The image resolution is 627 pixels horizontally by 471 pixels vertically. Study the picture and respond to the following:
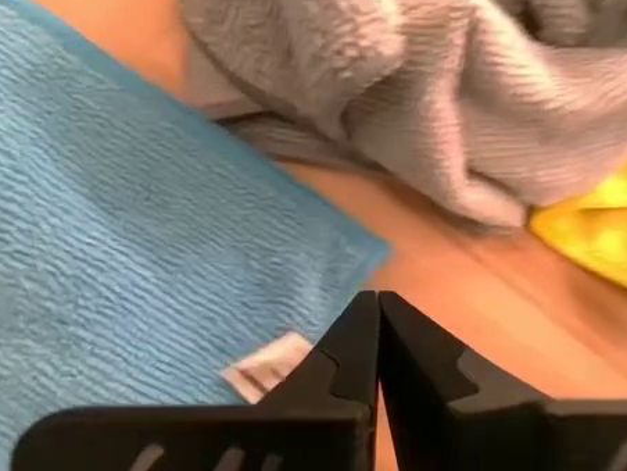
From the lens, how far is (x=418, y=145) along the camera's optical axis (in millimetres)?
106

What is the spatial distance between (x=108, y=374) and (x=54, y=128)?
6.7 centimetres

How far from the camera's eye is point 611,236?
142 mm

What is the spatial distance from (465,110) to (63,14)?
113 mm

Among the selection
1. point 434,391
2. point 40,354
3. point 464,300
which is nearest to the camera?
point 434,391

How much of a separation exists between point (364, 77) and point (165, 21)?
0.077m

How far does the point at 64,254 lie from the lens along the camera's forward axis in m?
0.120

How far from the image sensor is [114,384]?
117 millimetres

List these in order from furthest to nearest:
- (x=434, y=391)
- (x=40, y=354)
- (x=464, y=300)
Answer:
(x=464, y=300), (x=40, y=354), (x=434, y=391)

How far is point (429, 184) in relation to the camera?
0.113 m

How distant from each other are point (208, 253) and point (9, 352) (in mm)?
53

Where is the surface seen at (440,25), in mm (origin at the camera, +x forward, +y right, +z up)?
(96, 27, 45)

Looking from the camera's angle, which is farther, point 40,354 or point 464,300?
point 464,300

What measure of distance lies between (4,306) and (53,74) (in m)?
0.063

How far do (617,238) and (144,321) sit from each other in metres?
0.147

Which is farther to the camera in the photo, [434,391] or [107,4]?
[107,4]

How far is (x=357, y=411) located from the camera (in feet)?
0.119

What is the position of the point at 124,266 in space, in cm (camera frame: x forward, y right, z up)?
(12.2, -5.0, -0.8)

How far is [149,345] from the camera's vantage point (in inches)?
4.75

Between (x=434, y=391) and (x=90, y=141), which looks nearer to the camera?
(x=434, y=391)

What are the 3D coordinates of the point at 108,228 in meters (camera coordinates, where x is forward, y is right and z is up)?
(0.123, -0.054, 0.002)

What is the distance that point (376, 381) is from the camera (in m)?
0.067

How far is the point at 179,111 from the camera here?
0.429 ft
